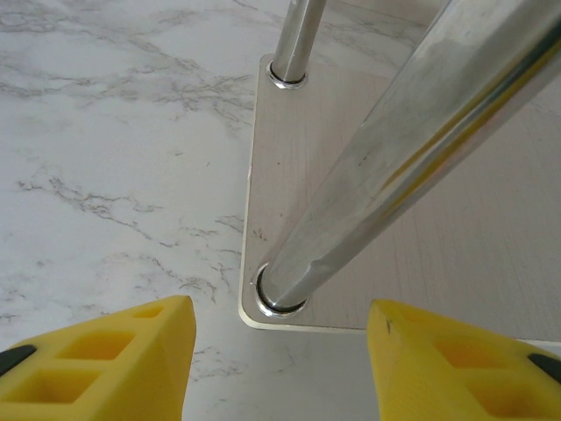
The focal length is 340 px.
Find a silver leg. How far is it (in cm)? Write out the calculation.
Pixel: (287, 69)
Endpoints: (280, 37), (312, 46)
Apparent size = sqrt((312 - 280)^2 + (46 - 37)^2) = 33 px
Real size: about 2.2 cm
Depth = focal length * real size / apparent size = 340 * 2.2 / 33 = 22.7 cm
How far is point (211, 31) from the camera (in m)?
0.355
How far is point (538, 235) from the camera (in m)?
0.238
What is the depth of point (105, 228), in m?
0.238
